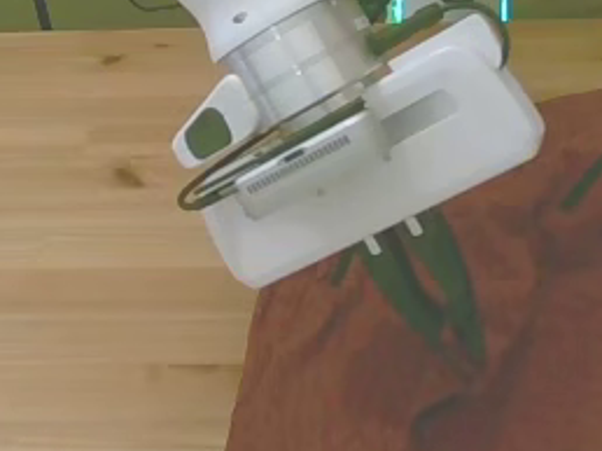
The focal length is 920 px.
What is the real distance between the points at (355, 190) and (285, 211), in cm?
4.6
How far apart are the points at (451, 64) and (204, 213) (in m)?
0.17
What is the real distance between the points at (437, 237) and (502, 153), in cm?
6.8
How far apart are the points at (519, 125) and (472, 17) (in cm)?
6.1
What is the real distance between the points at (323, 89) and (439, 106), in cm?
6.2
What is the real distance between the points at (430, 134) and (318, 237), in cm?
9.2
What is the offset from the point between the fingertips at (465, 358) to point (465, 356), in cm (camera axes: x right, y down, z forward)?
-0.2, -0.5, -1.2
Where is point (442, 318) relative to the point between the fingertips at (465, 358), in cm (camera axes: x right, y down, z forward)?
-1.5, -2.6, -1.2
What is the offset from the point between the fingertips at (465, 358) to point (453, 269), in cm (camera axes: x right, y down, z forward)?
-0.8, -5.2, -0.6
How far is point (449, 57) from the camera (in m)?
0.47
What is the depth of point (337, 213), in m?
0.51
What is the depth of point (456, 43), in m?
0.47
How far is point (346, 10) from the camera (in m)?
0.49
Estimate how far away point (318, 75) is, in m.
0.48
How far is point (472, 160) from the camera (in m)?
0.48
